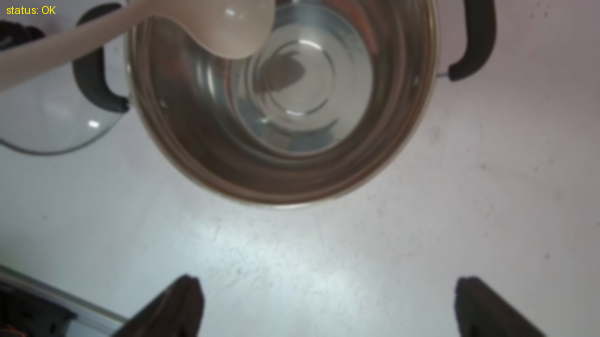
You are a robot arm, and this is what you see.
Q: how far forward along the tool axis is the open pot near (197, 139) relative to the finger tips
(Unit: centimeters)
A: around 16.7 centimetres
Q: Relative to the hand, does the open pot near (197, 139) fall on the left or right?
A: left
